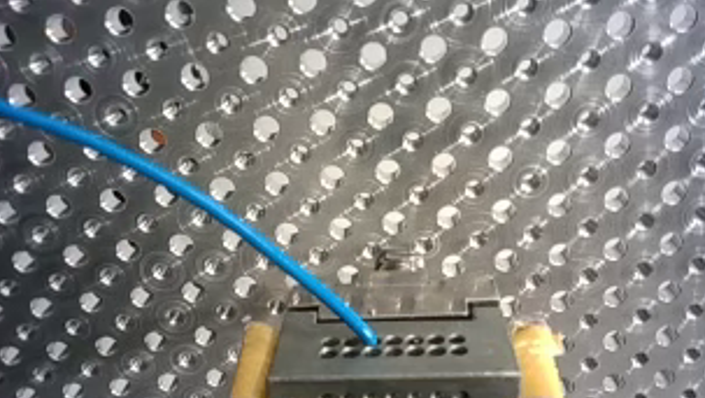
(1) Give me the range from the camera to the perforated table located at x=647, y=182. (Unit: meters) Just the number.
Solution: 0.269
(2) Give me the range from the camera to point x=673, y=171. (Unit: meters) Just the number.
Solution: 0.267
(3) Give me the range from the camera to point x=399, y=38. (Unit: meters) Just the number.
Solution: 0.252
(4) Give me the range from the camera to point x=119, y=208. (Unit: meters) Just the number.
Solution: 0.281
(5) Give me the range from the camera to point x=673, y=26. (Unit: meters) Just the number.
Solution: 0.248
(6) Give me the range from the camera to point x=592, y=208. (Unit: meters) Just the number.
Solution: 0.273
